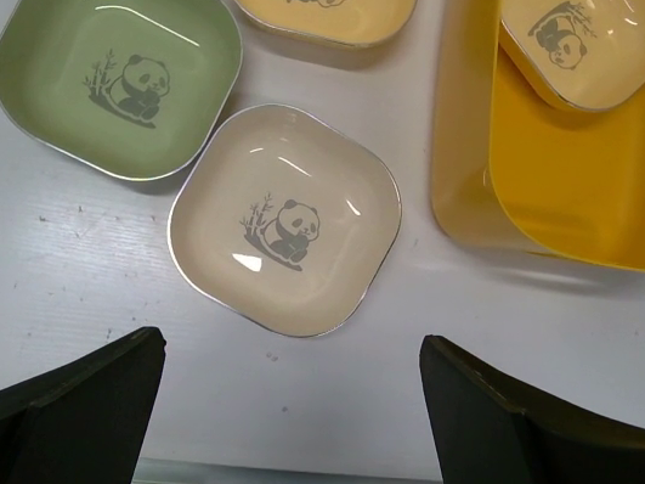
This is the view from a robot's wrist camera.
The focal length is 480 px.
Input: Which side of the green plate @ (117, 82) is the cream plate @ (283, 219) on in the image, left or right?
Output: right
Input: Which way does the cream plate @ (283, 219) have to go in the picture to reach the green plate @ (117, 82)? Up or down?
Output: up
